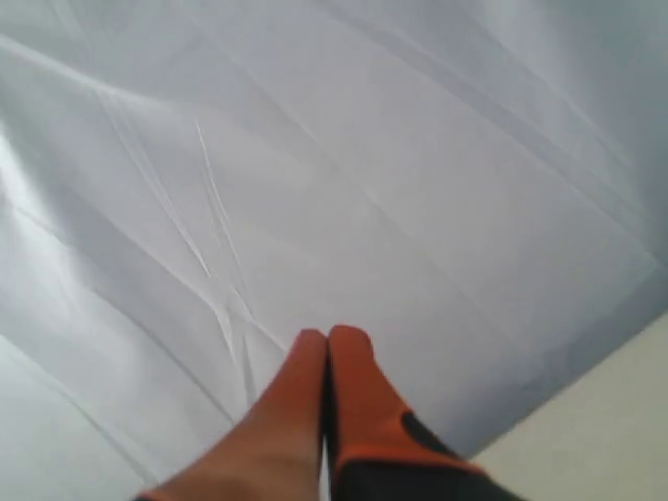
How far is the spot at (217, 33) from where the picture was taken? The spot at (217, 33) sits about 27.7in away.
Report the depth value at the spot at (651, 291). About 28.1in.
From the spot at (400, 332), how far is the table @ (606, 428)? Approximately 10.8in.
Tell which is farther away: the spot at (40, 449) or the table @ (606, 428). The spot at (40, 449) is farther.
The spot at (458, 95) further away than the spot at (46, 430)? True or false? False.
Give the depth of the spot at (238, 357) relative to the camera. Looks like 30.1in.
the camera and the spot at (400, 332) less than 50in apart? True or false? True.
